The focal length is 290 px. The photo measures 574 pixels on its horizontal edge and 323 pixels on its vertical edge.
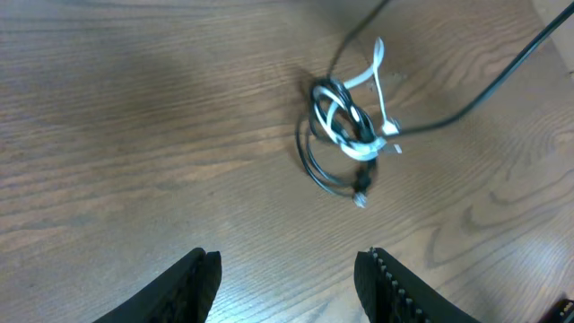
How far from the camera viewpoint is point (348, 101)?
1.276 ft

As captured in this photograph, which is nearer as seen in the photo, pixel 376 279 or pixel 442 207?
pixel 376 279

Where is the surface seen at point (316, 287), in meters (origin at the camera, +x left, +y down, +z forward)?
(-0.030, 0.142, 0.329)

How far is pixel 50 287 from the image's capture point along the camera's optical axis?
247 millimetres

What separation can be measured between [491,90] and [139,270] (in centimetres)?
61.2

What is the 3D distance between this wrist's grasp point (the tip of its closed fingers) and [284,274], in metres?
0.24

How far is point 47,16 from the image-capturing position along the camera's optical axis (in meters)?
0.29

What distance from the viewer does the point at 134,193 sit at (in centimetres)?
28.6

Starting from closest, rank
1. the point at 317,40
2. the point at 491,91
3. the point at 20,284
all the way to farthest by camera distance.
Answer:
the point at 20,284 < the point at 317,40 < the point at 491,91

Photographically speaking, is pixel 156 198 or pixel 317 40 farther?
pixel 317 40

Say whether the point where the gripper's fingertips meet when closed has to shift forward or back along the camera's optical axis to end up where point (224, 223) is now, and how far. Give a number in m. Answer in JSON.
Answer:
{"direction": "forward", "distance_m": 0.215}

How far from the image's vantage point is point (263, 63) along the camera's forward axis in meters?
0.37

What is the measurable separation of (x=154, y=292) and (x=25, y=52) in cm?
34.1

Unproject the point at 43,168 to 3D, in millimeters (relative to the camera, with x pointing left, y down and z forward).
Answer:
(226, 6, 264)

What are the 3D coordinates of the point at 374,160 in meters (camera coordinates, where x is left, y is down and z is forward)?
(-0.116, -0.002, 0.397)

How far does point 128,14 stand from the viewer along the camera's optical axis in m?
0.32

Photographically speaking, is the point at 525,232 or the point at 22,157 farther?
the point at 525,232

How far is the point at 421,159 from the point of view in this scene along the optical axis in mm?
428

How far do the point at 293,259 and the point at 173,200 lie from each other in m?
0.14

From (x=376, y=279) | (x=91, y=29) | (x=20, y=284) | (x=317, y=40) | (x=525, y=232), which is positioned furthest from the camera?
(x=525, y=232)

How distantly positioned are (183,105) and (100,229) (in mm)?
148

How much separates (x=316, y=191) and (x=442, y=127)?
0.25m

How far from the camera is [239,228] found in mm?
315

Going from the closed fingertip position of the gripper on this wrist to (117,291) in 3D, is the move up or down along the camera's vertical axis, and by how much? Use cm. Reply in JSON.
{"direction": "down", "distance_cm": 8.4}

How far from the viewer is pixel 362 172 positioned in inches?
15.22

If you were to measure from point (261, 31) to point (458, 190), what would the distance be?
36.9 centimetres

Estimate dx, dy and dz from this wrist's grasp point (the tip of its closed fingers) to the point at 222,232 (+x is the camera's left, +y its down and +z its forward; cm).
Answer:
(6.9, 4.1, 21.2)
